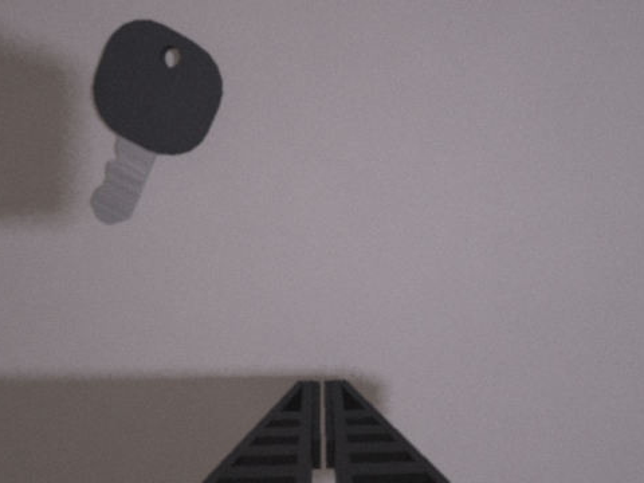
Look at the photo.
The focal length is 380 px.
[INFO] farther target (the key located at (x=150, y=106), the spot at pixel (x=569, y=478)): the spot at pixel (x=569, y=478)
[INFO] the spot at pixel (x=55, y=226) depth value: 90 millimetres
[INFO] the spot at pixel (x=413, y=222) depth (from camera): 88 millimetres
[INFO] real distance the spot at pixel (x=58, y=156) to the key located at (x=150, y=106): 25 millimetres
[INFO] sensor-to-spot at pixel (x=240, y=50) distance: 80 millimetres
[INFO] the spot at pixel (x=459, y=89) camera distance: 81 millimetres
[INFO] sensor-to-spot at pixel (x=16, y=158) distance: 87 millimetres
